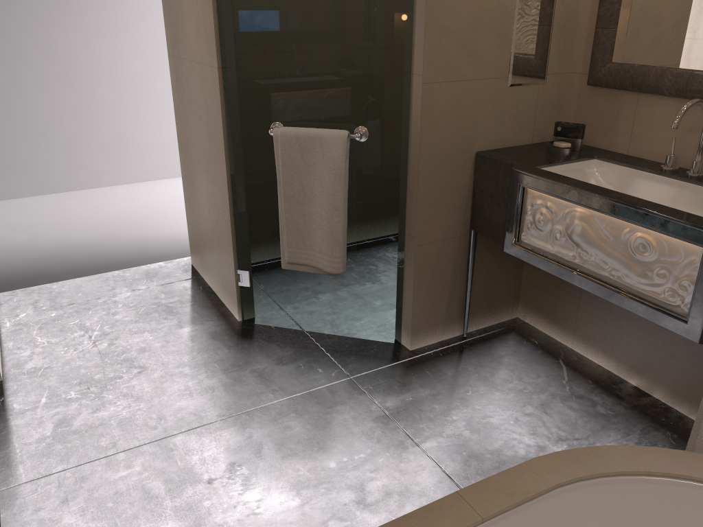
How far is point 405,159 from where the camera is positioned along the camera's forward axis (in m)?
4.76

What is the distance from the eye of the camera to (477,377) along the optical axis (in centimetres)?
249

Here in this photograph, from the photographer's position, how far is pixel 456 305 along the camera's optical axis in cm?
272

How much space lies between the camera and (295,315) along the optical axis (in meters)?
5.43

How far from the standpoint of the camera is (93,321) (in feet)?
9.58

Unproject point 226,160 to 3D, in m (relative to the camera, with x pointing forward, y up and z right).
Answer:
(2.61, 0.44, -0.54)

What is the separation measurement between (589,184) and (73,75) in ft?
13.5

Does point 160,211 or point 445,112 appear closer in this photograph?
point 445,112

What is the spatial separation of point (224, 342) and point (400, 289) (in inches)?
92.9

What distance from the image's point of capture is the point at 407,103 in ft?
15.5

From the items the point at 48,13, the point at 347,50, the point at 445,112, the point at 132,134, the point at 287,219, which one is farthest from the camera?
the point at 347,50

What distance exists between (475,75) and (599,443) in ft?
4.66

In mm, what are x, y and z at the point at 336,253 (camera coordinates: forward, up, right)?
(2491, 41, -63)

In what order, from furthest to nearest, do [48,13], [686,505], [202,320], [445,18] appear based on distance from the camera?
[48,13] > [202,320] > [445,18] > [686,505]

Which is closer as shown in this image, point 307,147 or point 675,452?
point 675,452

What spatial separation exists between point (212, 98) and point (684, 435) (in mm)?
2251

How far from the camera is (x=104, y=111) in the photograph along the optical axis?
4.85 metres

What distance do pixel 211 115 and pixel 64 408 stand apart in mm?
1333

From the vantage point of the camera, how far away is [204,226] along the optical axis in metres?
3.14

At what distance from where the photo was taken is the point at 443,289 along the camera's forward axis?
2.65 meters

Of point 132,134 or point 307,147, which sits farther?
point 132,134

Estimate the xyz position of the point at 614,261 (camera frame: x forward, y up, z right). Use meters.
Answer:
(1.94, 0.01, 0.84)

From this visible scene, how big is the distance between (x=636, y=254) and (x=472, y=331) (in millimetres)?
1063
